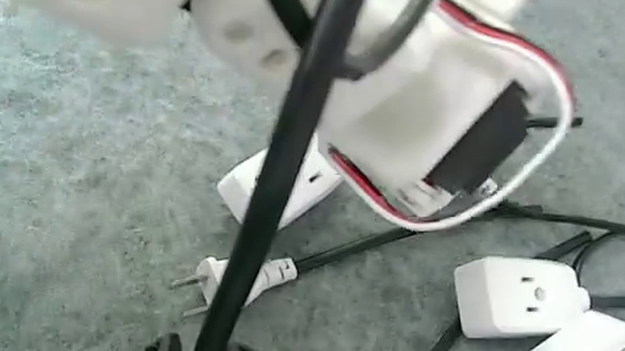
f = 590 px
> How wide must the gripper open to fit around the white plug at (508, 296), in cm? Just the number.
3.0
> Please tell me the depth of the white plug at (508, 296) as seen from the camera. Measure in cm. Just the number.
22.6
